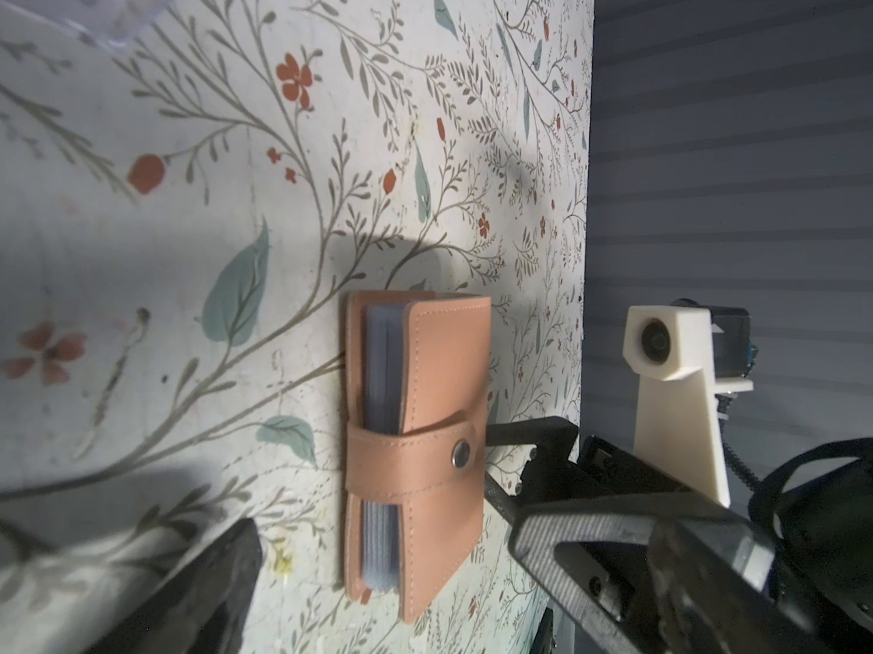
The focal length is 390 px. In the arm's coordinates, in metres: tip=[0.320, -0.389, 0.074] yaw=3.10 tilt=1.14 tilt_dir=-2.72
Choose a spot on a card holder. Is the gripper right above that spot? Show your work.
Card holder: pixel (419, 470)
Where the gripper would land: (285, 490)
Error right in the image ≈ 0.030 m
Error up in the image ≈ 0.000 m
Image right, in the arm's axes = (cos(yaw), sin(yaw)) = (cos(3.10), sin(3.10)) = (-0.999, 0.042)
Image up, in the arm's axes = (-sin(yaw), cos(yaw)) = (-0.042, -0.999)
Move = error right · image right + error up · image up = 0.030 · (-0.999, 0.042) + 0.000 · (-0.042, -0.999) = (-0.030, 0.001) m
New position = tip + move = (0.320, -0.389) + (-0.030, 0.001) = (0.290, -0.388) m
Distance to move = √((-0.030)² + 0.001²) = 0.030 m
Lined up (within 0.02 m)? 0.030 ≥ 0.02, so no
